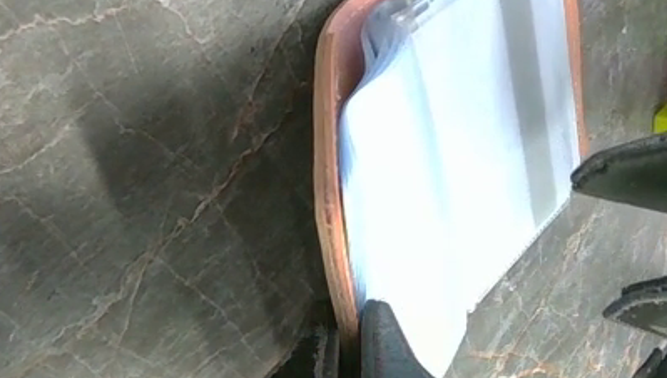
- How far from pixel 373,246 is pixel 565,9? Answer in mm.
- 119 mm
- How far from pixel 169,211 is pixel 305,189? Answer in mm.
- 36 mm
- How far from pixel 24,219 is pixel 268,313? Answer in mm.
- 64 mm
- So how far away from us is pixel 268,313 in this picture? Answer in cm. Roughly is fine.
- 17 cm
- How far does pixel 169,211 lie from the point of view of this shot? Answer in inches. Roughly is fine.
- 6 in
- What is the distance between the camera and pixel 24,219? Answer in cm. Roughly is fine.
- 12 cm
